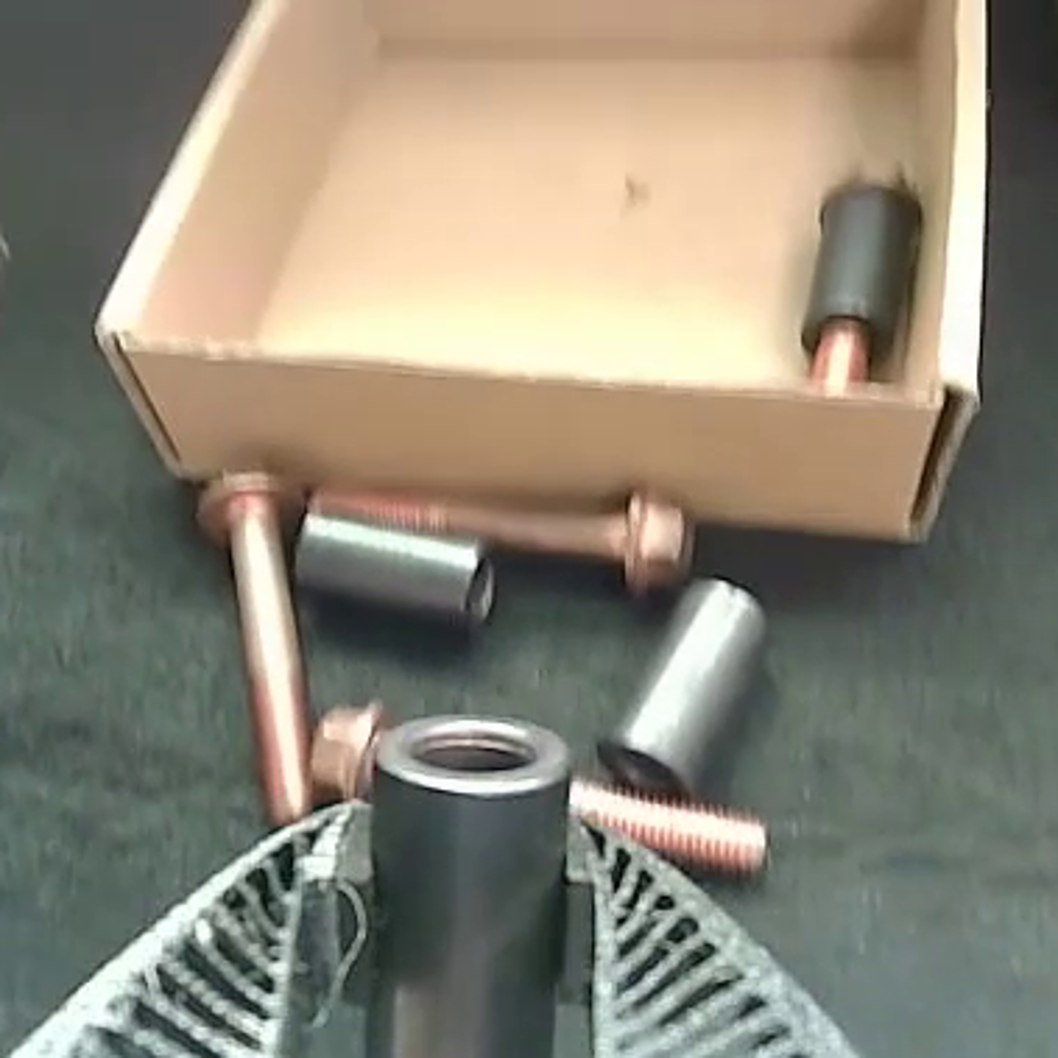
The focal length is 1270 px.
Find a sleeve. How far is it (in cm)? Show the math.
Pixel: (467, 925)
Opposite edges: (381, 919), (563, 926)
Apparent span = √((563 - 381)² + (926 - 919)²) = 182 px
Real span ≈ 1.7 cm
Depth = focal length · real span / apparent span = 1270 · 1.7 / 182 = 11.9 cm
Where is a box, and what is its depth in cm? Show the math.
Pixel: (520, 420)
Opposite edges: (132, 241), (980, 272)
Apparent span = √((980 - 132)² + (272 - 241)²) = 849 px
Real span ≈ 15.1 cm
Depth = focal length · real span / apparent span = 1270 · 15.1 / 849 = 22.6 cm
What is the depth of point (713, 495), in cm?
23.0
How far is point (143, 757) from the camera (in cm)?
23.5
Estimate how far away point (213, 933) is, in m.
0.11
